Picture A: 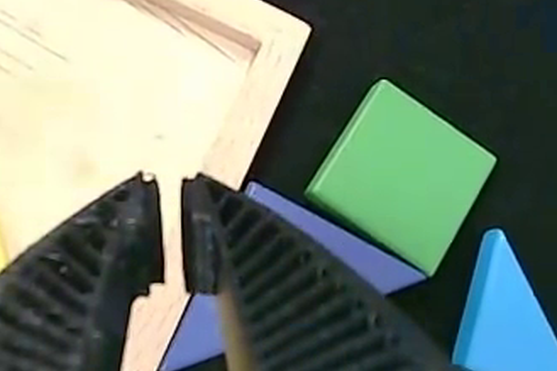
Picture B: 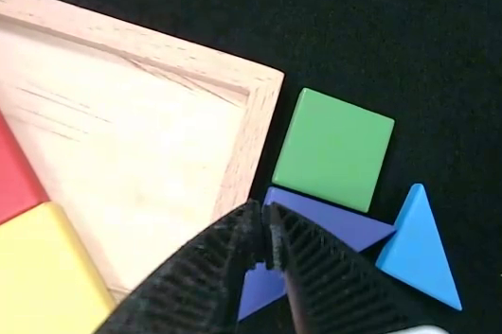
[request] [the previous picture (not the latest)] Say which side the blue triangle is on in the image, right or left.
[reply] Right
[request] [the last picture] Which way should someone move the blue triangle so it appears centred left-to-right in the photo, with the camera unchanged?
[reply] Left
